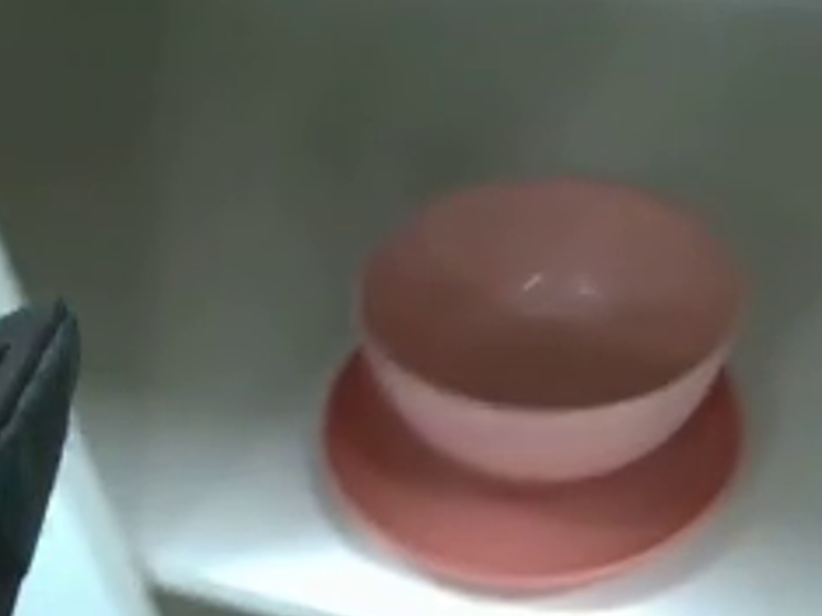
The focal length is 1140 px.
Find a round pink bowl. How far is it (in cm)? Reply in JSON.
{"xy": [557, 292], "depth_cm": 47.4}
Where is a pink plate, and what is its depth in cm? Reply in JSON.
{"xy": [508, 537], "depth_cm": 41.2}
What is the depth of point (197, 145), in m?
0.628
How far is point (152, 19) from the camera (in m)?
0.723
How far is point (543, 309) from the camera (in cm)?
47.6
